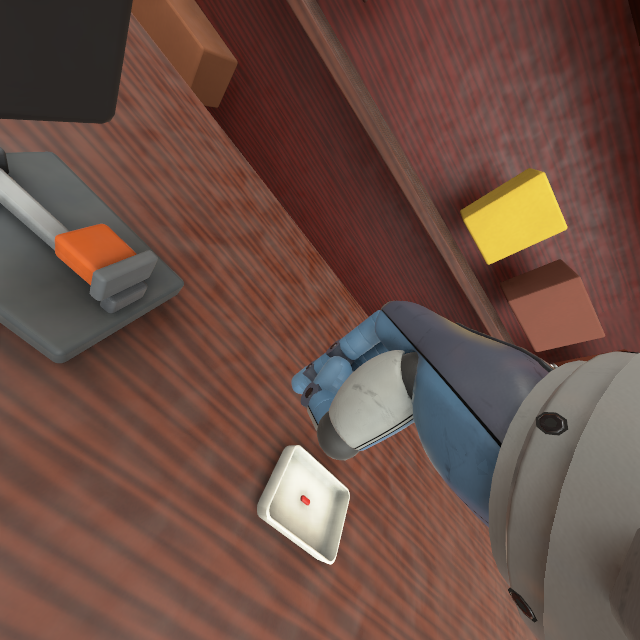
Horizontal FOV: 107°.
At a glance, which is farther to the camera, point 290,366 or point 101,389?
point 290,366

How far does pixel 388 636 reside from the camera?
1.036 feet

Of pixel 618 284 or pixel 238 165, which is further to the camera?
pixel 618 284

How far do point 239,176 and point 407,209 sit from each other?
90.3 centimetres

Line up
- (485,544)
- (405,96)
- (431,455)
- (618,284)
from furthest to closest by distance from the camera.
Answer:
(618,284)
(405,96)
(485,544)
(431,455)

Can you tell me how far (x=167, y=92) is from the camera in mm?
408

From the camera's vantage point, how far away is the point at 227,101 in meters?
1.122

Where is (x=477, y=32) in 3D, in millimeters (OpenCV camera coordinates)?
(510, -931, 754)

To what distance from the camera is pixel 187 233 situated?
33.1 cm

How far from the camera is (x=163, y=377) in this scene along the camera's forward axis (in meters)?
0.247

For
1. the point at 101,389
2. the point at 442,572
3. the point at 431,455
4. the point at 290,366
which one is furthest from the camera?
the point at 442,572

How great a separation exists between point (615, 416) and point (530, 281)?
114.8cm

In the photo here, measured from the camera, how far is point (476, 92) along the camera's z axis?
2.713ft

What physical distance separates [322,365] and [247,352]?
218 mm

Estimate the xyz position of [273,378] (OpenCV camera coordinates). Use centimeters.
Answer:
(-6.8, 8.6, 34.1)

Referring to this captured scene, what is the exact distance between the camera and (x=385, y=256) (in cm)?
127.7

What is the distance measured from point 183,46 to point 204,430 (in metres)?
1.122

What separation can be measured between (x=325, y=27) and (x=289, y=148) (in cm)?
48.6

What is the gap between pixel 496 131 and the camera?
863 mm

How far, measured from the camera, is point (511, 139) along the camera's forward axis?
861 millimetres

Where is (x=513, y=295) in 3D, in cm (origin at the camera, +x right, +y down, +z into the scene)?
(73.5, -9.3, 88.4)

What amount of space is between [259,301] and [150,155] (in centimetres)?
25.8

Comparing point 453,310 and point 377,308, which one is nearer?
point 453,310
